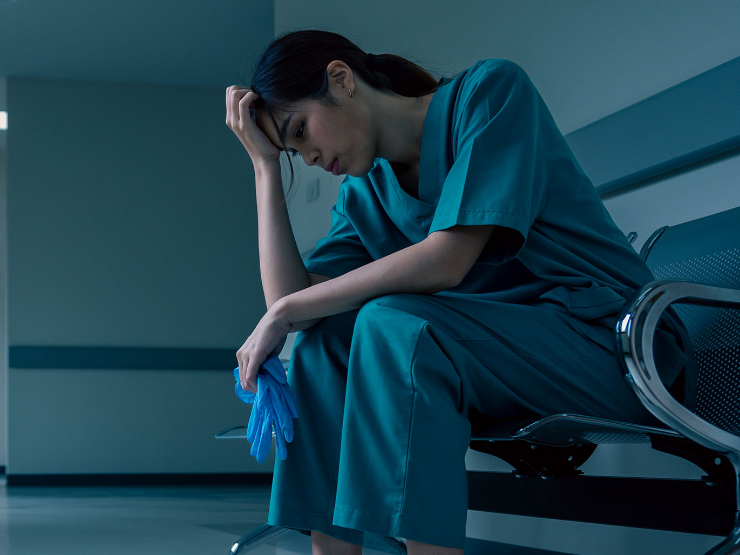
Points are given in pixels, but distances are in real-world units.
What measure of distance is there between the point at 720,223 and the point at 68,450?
5.62 m

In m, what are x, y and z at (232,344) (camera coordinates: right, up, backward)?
(-1.04, -0.51, -6.71)

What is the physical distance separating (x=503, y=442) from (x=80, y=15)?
4.87 metres

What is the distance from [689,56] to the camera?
187cm

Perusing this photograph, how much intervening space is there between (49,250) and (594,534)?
203 inches

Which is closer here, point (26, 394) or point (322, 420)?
point (322, 420)

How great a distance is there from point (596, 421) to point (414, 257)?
28cm

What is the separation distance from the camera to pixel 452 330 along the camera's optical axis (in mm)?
1033

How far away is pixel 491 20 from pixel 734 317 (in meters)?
1.48

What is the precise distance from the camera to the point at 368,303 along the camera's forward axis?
1.05 m

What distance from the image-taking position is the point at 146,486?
20.2 ft

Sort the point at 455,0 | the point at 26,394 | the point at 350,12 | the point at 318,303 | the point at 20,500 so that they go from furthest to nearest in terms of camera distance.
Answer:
the point at 26,394 > the point at 20,500 > the point at 350,12 > the point at 455,0 > the point at 318,303

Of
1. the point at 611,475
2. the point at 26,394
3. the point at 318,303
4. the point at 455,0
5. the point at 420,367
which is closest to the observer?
the point at 420,367

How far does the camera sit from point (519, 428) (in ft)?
3.49

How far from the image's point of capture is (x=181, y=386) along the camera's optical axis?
6.57 meters

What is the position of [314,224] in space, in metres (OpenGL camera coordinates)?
(-0.24, 0.23, -3.82)

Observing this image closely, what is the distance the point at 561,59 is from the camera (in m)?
2.30

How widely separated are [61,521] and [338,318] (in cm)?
279

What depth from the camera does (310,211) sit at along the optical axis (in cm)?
387

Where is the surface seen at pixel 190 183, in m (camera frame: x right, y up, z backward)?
(-1.37, 0.72, -6.73)

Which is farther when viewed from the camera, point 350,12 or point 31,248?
point 31,248

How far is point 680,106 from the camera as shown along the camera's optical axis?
1.85m
